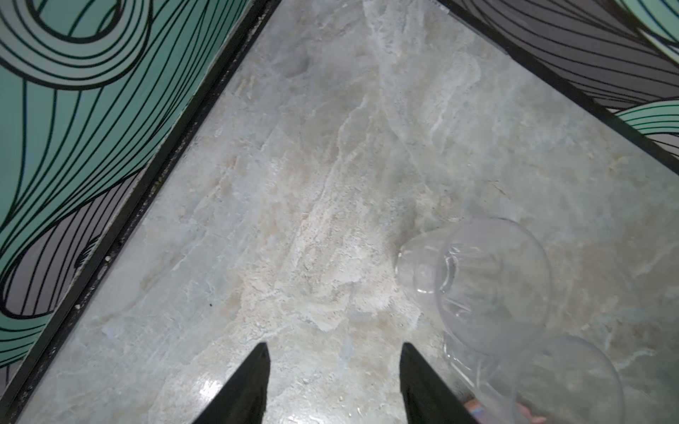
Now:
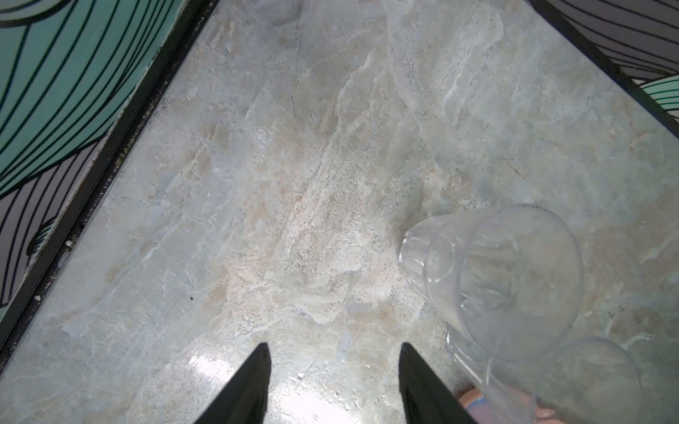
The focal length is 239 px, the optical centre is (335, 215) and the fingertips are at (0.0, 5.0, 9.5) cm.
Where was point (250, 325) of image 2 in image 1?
[260, 331]
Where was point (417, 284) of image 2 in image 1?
[412, 295]
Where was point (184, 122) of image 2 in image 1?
[211, 155]
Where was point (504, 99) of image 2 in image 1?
[485, 129]
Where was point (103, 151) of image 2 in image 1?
[142, 179]
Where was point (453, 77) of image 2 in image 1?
[438, 113]
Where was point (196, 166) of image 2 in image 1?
[219, 190]
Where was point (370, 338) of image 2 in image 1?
[370, 346]
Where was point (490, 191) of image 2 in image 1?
[478, 209]
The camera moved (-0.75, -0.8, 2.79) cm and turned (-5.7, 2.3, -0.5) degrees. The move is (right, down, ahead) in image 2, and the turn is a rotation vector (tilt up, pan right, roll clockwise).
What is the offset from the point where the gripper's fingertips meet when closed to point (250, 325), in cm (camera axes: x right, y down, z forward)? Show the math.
Same point in image 1: (260, 331)
Lens distortion: small, but non-square pixels can throw off triangulation
Depth ≈ 19.3 cm
Right of the camera ≈ -6.9 cm
Down from the camera ≈ 8.4 cm
Offset = (right, down, depth) − fingertips = (-6.9, 8.4, 19.3) − (0.0, 5.0, 9.5) = (-6.9, 3.4, 9.8) cm
Between the fingers? no
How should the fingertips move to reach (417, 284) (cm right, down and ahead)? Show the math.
Same point in image 1: (412, 295)
Lens distortion: small
Without the rotation = (412, 295) rotated by (5.7, -2.3, 0.5) degrees = (399, 269)
Shift in x = 399 − 417 = -18 px
Pixels from centre = 399 − 335 = 64 px
Depth = (focal length × move right − pixels from centre × move ahead) ÷ shift = (239 × (-0.75) − 64 × 2.79) ÷ (-18) = (-179.25 − 178.56) ÷ (-18) = -357.81 ÷ (-18) = 19.9 cm
Right of the camera ≈ 6.8 cm
Down from the camera ≈ 5.4 cm
Offset = (right, down, depth) − fingertips = (6.8, 5.4, 19.9) − (0.0, 5.0, 9.5) = (6.8, 0.4, 10.4) cm
Between the fingers? no
